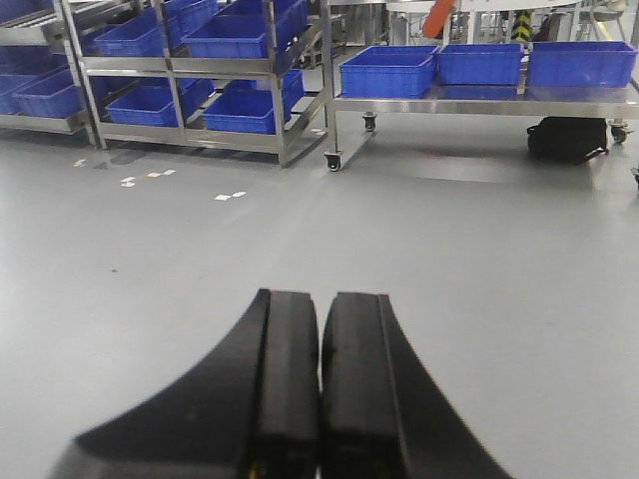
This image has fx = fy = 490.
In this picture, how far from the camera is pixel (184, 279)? Close to 5.7 ft.
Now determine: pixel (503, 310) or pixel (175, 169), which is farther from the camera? Pixel (175, 169), I'd say.
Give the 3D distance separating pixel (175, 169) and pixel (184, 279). Roughly 3.7 ft.
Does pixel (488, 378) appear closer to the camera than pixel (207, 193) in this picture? Yes.
